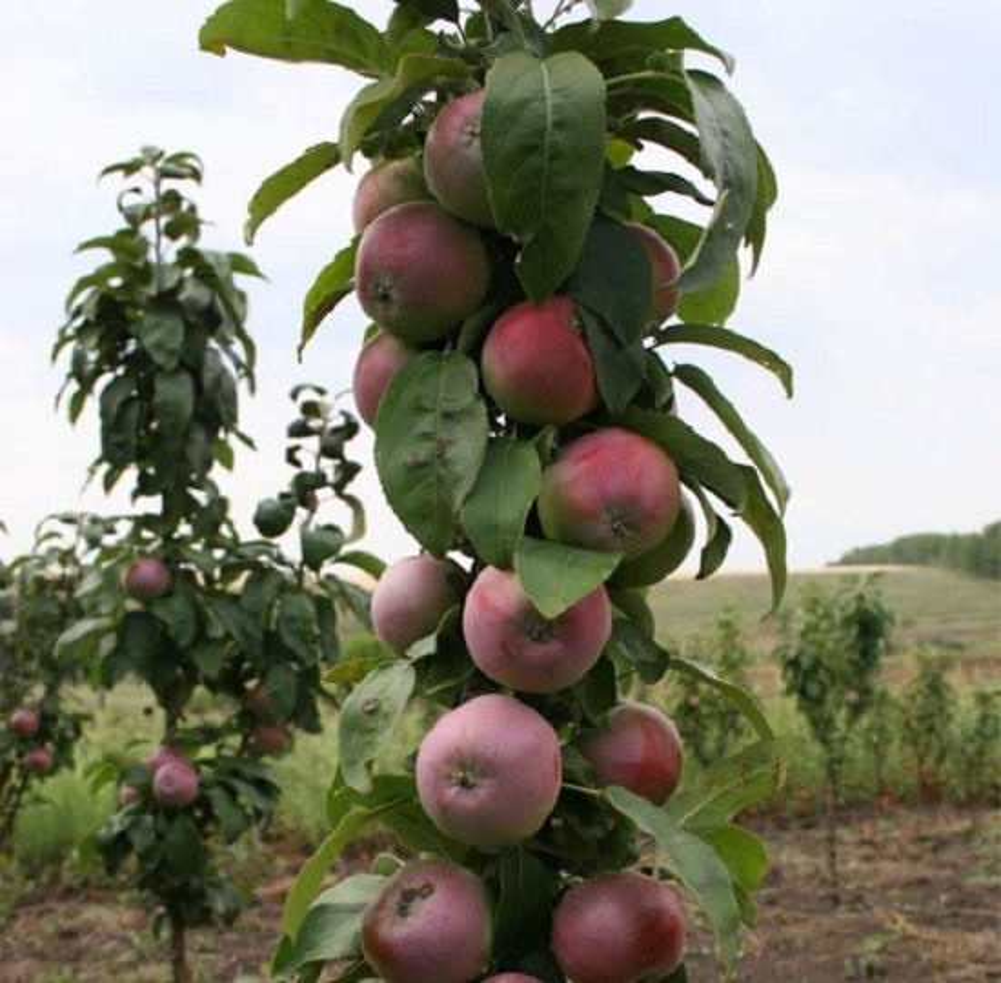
What depth does the camera see the green leaf at (545,159) at? 1008 millimetres.
Give me the range from the camera to the apple at (488,772). 1004 millimetres.
Tell me the distance between the apple at (488,772) and the green leaf at (545,159). 289 millimetres.
Please report the distance between the lens and point (475,758). 1008 millimetres.
How far away does point (439,572) sit from the point where this was shot? 1111 millimetres.
Can you tell how far point (461,341) is from the camera? 1081 millimetres.
Camera distance of point (581,415)? 1077 millimetres.
